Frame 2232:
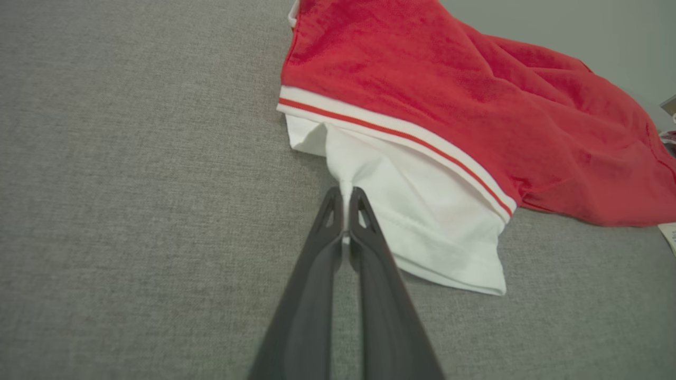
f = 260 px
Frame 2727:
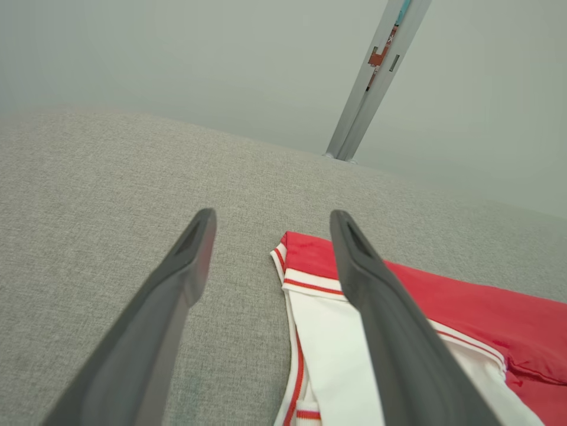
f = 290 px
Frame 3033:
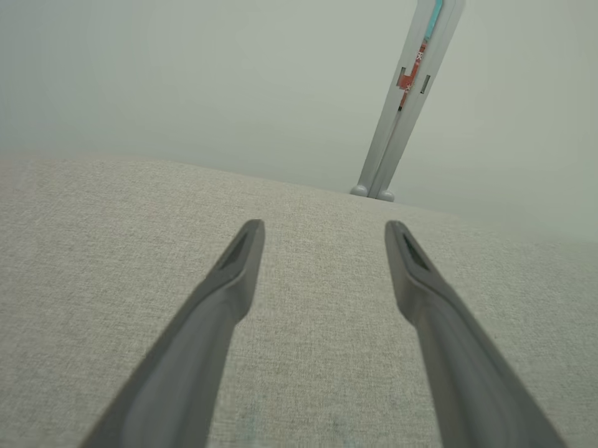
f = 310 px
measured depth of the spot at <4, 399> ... 15.0 centimeters
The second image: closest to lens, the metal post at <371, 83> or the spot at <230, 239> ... The spot at <230, 239>
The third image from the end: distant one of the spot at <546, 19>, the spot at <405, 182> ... The spot at <546, 19>
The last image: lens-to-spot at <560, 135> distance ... 60.7 centimeters
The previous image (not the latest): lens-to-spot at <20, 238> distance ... 19.2 centimeters
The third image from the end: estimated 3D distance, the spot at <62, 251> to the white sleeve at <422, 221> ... 16.7 centimeters
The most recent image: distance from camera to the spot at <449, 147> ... 63.8 centimeters
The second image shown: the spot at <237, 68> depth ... 62.3 centimeters
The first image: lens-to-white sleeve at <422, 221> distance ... 13.2 centimeters
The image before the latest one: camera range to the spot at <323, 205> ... 32.1 centimeters
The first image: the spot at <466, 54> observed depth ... 16.3 centimeters
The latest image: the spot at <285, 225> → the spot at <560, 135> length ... 68.7 centimeters
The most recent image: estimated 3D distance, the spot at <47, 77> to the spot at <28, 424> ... 69.7 centimeters
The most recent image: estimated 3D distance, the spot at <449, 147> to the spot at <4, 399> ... 72.9 centimeters
